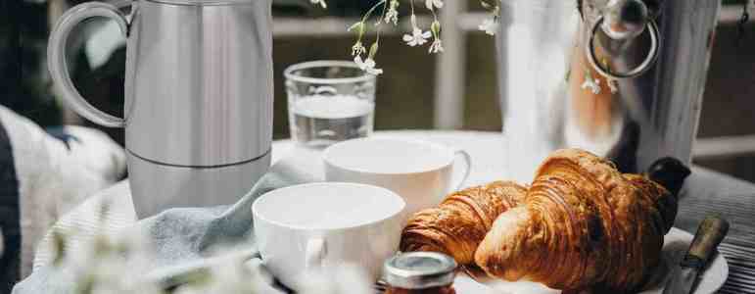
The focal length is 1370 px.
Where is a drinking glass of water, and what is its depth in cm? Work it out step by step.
Location: (329, 102)
Endpoints: (288, 100), (374, 104)
Size in pixels = √((374 − 288)² + (104 − 100)²) = 86 px
Actual size ≈ 8.0 cm
Distance = focal length × actual size / size in pixels = 1370 × 8.0 / 86 = 127.4 cm
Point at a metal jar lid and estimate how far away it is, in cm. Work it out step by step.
Location: (419, 270)
Endpoints: (383, 271), (455, 269)
Size in pixels = √((455 − 383)² + (271 − 269)²) = 72 px
Actual size ≈ 4.4 cm
Distance = focal length × actual size / size in pixels = 1370 × 4.4 / 72 = 83.7 cm
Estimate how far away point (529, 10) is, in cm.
115.0
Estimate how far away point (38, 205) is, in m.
1.509
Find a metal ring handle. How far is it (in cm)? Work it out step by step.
Location: (637, 70)
Endpoints: (587, 55), (660, 50)
Size in pixels = √((660 − 587)² + (55 − 50)²) = 73 px
Actual size ≈ 5.9 cm
Distance = focal length × actual size / size in pixels = 1370 × 5.9 / 73 = 110.7 cm
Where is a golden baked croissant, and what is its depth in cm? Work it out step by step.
Location: (460, 220)
Endpoints: (401, 250), (523, 187)
Size in pixels = √((523 − 401)² + (250 − 187)²) = 137 px
Actual size ≈ 9.8 cm
Distance = focal length × actual size / size in pixels = 1370 × 9.8 / 137 = 98.0 cm
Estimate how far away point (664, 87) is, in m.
1.154
